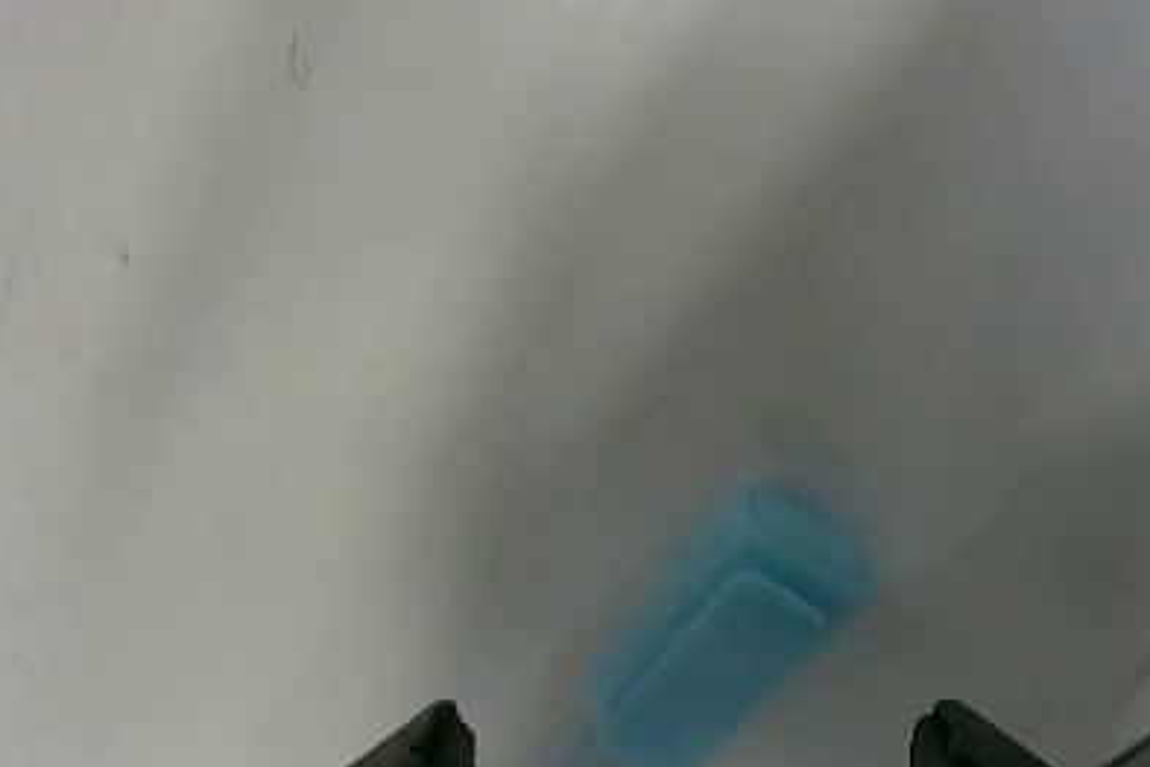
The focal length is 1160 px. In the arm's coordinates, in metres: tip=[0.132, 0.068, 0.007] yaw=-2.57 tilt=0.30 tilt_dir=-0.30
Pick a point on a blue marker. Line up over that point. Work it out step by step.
Blue marker: at (683, 671)
Going straight down, the gripper lands at: (703, 677)
Gap right in the picture ~ -0.002 m
Gap up in the picture ~ 0.000 m
Picture right, in the arm's axes = (cos(yaw), sin(yaw)) = (cos(-2.57), sin(-2.57)) = (-0.841, -0.541)
Picture up, in the arm's axes = (-sin(yaw), cos(yaw)) = (0.541, -0.841)
Move = gap right * picture right + gap up * picture up = -0.002 * (-0.841, -0.541) + 0.000 * (0.541, -0.841) = (0.002, 0.001) m
New position = tip + move = (0.132, 0.068) + (0.002, 0.001) = (0.134, 0.069) m
Distance to move = sqrt(0.002**2 + 0.001**2) = 0.002 m
Lined up to begin with (within 0.02 m)? 0.002 < 0.02, so yes
